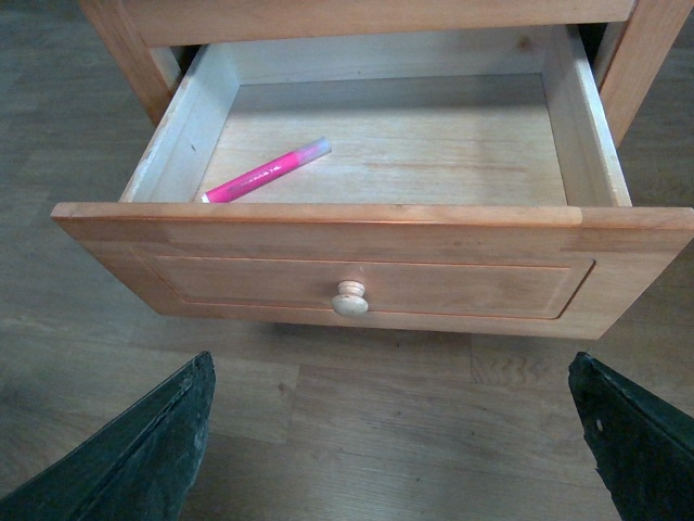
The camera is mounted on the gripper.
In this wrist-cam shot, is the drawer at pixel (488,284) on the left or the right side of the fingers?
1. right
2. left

1.

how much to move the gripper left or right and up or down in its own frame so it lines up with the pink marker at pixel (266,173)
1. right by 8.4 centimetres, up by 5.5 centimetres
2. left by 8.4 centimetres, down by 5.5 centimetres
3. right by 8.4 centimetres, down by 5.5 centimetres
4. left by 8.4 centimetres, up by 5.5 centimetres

2.

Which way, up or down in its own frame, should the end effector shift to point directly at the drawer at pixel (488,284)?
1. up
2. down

2.

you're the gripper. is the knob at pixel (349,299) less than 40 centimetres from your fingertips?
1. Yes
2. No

1.

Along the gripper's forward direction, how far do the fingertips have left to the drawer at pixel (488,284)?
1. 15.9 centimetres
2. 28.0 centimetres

1.

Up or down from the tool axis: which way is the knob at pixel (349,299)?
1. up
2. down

2.

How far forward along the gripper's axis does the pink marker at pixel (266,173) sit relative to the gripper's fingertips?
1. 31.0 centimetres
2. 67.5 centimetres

1.

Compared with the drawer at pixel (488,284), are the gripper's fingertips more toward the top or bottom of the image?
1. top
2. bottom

2.

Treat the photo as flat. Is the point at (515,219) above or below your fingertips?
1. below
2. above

2.

